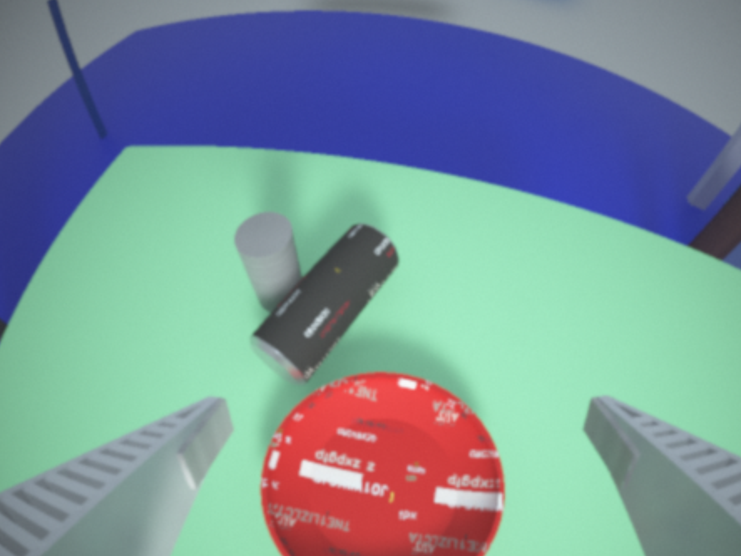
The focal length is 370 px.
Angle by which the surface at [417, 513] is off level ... 0 deg
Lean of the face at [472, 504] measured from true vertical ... 61 deg
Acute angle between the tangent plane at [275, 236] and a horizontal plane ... 0 deg
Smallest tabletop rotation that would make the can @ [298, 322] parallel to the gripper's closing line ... 59 deg
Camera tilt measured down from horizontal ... 55 deg
